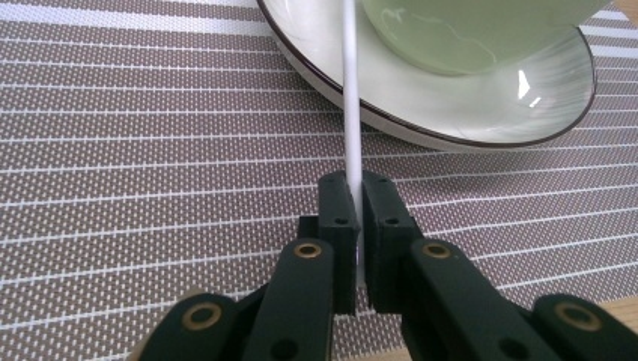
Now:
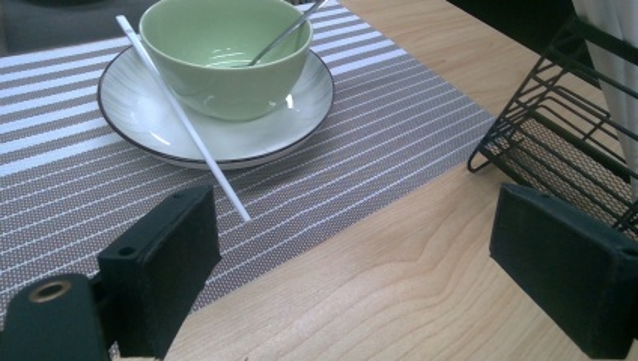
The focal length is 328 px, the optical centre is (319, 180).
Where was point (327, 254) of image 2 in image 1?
hidden
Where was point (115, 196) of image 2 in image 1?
[226, 114]
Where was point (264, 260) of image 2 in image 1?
hidden
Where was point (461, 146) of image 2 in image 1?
out of view
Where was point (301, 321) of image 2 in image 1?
out of view
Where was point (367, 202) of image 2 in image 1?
[593, 277]
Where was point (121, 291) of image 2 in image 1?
on the gripper
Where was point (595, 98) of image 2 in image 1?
out of view
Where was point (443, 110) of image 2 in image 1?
out of view
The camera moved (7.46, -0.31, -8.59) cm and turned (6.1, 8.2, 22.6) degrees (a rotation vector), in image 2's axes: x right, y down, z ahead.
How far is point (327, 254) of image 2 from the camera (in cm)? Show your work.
In image 1: hidden, so can't triangulate
Estimated depth ~ 21.3 cm
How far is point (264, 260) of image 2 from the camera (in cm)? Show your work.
In image 1: hidden, so can't triangulate
Estimated depth ~ 20.5 cm
